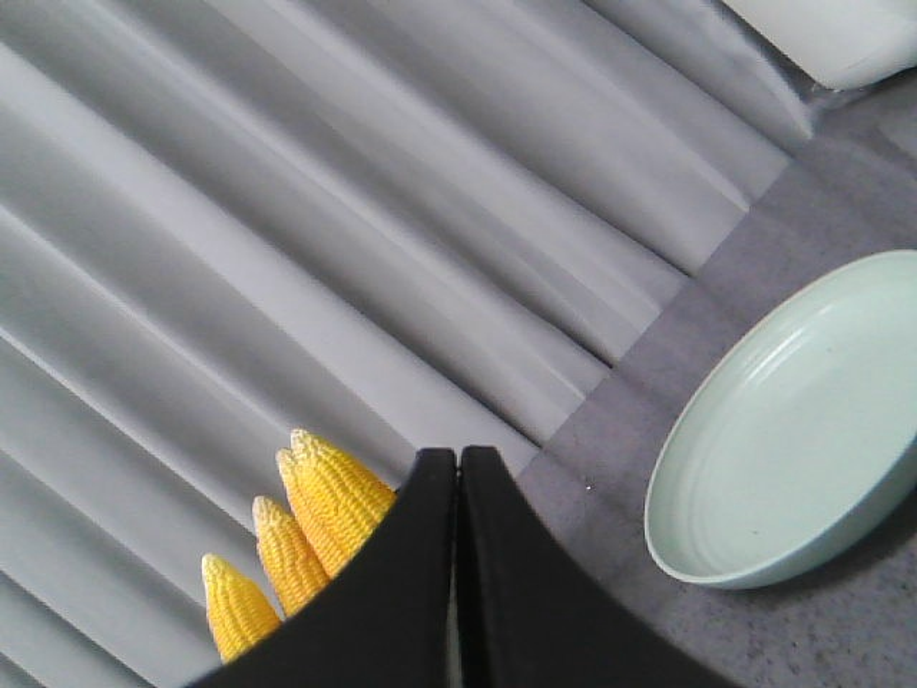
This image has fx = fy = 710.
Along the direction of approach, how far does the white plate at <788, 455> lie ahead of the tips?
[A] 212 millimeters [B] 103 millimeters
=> [A]
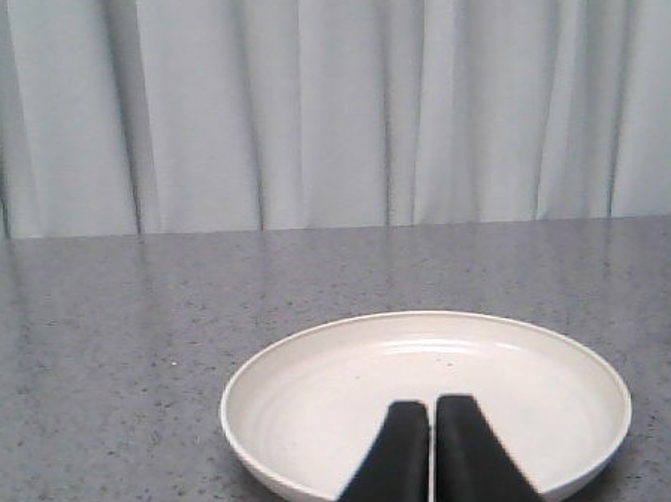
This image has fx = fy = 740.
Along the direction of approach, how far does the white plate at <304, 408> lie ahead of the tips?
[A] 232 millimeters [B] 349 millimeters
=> [A]
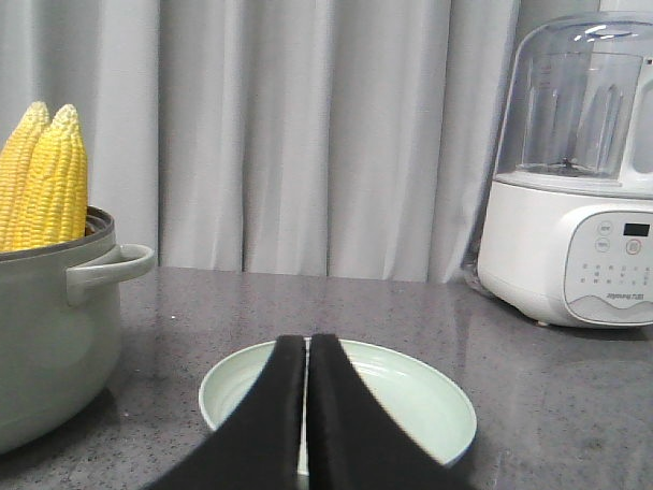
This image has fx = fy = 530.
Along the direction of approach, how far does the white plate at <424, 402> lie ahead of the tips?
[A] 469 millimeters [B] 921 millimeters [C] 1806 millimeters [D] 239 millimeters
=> [D]
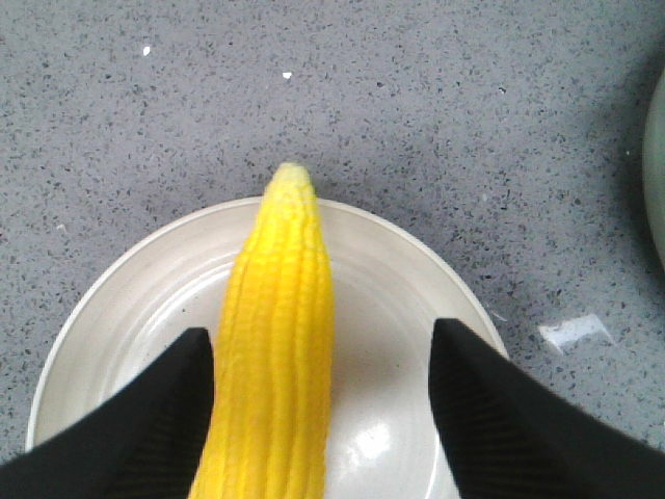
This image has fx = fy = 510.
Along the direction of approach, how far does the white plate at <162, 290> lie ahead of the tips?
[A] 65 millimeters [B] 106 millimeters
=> [B]
